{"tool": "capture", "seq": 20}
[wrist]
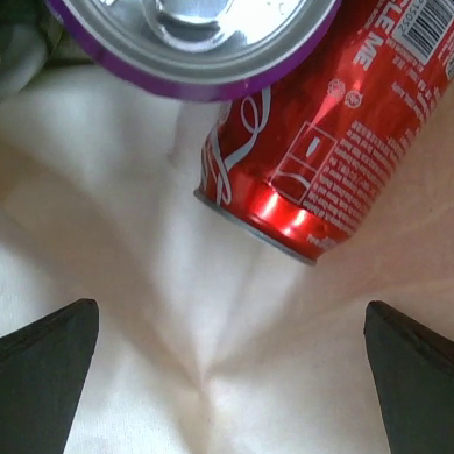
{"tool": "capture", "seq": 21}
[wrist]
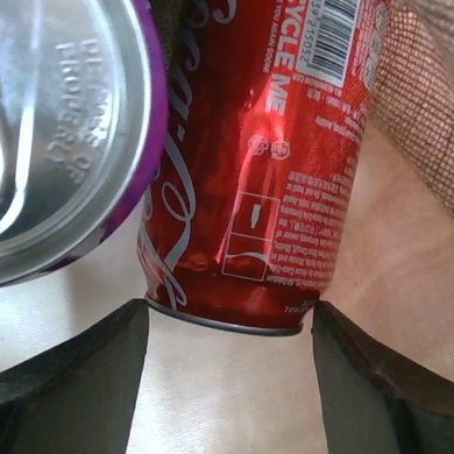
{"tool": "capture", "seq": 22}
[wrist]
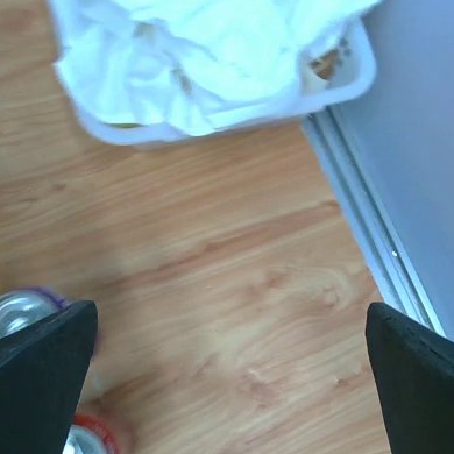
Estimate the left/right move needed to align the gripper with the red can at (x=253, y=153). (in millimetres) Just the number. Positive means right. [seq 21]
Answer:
7
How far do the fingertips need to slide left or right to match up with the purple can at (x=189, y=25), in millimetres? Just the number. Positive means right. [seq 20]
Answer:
-4
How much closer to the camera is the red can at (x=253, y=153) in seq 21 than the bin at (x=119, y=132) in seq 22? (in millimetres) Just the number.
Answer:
242
